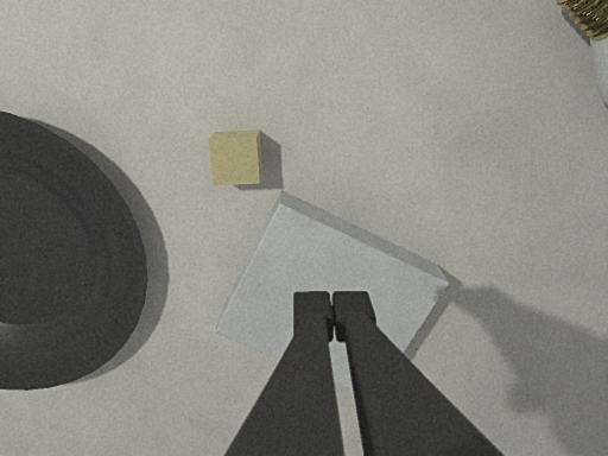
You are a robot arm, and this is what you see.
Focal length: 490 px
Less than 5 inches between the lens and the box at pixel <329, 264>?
no
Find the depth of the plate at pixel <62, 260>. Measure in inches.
11 inches.
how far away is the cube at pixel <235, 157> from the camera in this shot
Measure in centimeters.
Estimated at 24 centimeters.
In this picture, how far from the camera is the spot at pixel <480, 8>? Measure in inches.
It's about 9 inches away.
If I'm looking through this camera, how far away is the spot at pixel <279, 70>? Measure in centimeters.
25 centimeters or so.
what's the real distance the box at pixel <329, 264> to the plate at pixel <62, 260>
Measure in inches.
6 inches or so.
